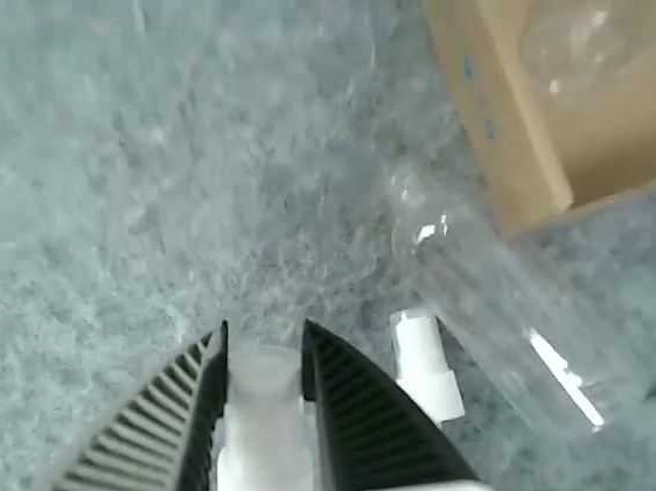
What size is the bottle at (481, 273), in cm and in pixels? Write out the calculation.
True size ≈ 12.1 cm
Opposite edges: (392, 170), (609, 421)
Apparent size = √((609 − 392)² + (421 − 170)²) = 332 px
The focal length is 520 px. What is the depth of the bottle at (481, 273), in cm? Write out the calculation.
Depth = focal length × true size ÷ apparent size = 520 × 12.1 ÷ 332 = 19.0 cm
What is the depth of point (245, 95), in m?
0.21
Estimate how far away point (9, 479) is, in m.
0.21
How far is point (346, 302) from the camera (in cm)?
20.1
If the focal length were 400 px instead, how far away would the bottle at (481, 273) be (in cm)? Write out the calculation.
Depth = focal length × true size ÷ apparent size = 400 × 12.1 ÷ 332 = 14.6 cm
